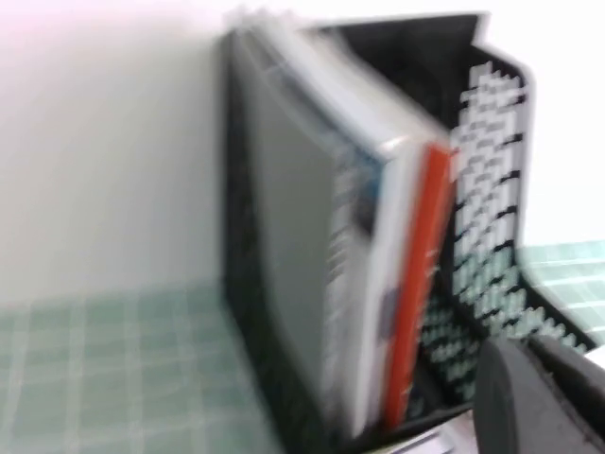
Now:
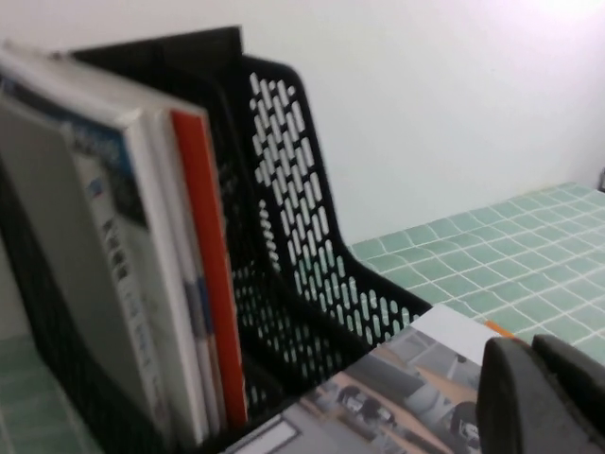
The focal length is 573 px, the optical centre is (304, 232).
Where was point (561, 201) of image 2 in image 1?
out of view
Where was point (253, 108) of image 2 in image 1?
[463, 100]
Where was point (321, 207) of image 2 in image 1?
[512, 213]
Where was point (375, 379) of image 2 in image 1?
hidden
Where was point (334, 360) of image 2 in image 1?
hidden
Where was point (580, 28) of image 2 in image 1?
out of view
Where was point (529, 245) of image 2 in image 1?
out of view
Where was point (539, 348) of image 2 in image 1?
on the gripper
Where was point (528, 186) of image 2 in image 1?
out of view
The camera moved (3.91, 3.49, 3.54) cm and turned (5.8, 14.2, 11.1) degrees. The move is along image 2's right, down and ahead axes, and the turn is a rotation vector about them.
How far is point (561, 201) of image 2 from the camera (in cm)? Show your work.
Match in image 1: out of view, so can't triangulate
Depth ≈ 100.9 cm
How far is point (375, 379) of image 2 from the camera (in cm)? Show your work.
Match in image 1: hidden, so can't triangulate
Depth ≈ 35.8 cm
